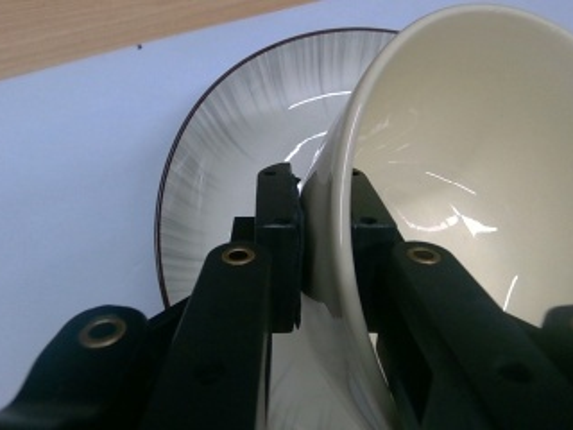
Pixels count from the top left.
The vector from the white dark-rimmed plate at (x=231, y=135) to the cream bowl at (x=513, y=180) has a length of 4.6 in.
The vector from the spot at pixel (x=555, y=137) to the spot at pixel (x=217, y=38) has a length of 6.1 in.
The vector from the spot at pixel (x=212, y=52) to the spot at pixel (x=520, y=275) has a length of 6.9 in.
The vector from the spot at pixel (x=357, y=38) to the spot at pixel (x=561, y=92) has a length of 3.3 in.
